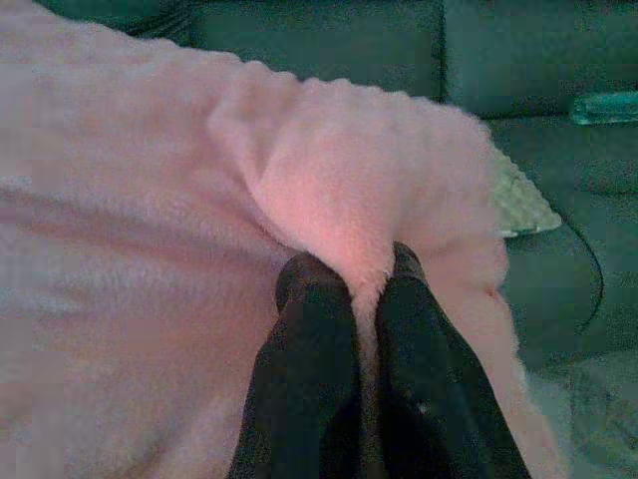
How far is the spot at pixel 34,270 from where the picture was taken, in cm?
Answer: ~8.4 cm
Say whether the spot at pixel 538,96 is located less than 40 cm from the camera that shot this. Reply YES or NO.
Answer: NO
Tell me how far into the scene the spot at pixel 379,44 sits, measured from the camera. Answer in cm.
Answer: ~84.1 cm
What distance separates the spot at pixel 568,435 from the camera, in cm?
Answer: ~82.9 cm
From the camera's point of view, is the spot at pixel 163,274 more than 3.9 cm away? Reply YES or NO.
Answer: YES
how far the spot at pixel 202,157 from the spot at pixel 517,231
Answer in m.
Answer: ~0.512 m
